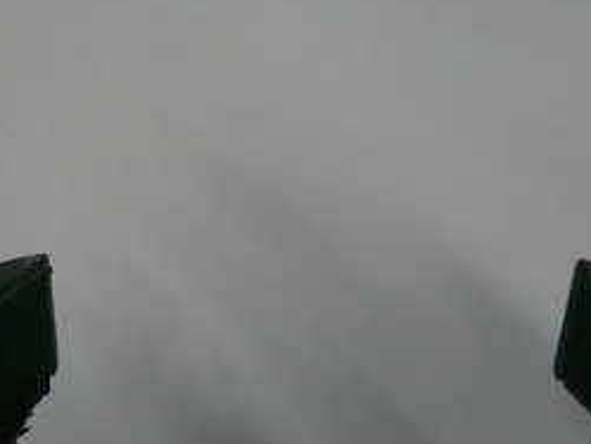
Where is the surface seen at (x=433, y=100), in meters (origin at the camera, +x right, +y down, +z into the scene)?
(0.049, -0.043, 0.191)

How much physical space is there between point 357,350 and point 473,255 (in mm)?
46

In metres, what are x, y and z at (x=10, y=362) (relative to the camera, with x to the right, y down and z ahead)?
(-0.041, 0.020, 0.071)

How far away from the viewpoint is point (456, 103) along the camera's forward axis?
190 mm

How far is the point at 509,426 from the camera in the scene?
12.8 cm

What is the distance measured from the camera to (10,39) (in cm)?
20.6

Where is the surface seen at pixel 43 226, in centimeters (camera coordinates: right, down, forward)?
(-7.9, 0.1, 15.6)

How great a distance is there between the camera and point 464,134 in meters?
0.18

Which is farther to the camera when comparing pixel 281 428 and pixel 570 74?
pixel 570 74

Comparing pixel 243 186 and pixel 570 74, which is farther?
pixel 570 74

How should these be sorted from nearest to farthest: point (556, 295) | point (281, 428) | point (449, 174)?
point (281, 428)
point (556, 295)
point (449, 174)

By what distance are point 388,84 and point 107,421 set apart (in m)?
0.15

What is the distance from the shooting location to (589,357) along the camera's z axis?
0.09 m

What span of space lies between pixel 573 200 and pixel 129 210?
0.14 m

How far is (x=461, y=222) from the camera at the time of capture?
0.16 meters

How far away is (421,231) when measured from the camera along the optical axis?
0.522 ft

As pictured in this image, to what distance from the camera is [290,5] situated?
0.726ft

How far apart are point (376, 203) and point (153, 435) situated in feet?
0.31

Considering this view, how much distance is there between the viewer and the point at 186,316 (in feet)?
0.46

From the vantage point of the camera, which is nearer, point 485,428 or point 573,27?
point 485,428

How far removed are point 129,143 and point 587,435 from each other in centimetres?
15.7

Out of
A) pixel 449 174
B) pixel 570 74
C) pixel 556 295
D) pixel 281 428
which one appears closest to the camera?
pixel 281 428

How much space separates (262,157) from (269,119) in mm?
18
